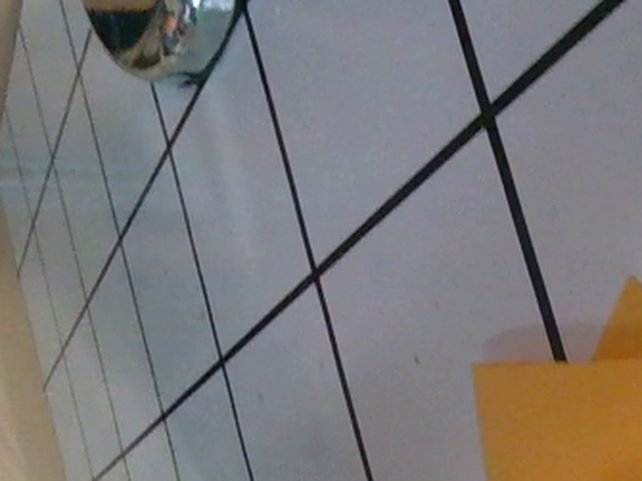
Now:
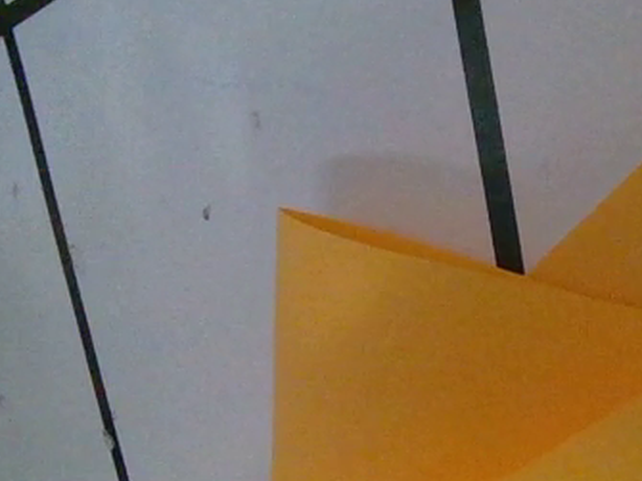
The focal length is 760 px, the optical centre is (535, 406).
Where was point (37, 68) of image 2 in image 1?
[330, 297]
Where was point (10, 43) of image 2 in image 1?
[318, 285]
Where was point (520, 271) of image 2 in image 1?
[564, 359]
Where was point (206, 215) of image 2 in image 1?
[416, 361]
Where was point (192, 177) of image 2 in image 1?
[409, 340]
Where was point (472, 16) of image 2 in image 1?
[525, 236]
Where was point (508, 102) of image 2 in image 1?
[546, 274]
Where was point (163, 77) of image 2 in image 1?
[391, 290]
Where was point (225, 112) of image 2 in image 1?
[421, 303]
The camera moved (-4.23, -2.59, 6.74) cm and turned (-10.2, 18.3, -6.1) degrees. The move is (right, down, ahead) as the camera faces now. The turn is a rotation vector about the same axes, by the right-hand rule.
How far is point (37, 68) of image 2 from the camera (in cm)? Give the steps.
Match in image 1: (330, 297)
Lens distortion: too large to triangulate
Depth ~ 13.5 cm
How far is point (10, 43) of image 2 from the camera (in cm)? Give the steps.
Match in image 1: (318, 285)
Lens distortion: too large to triangulate
Depth ~ 13.7 cm
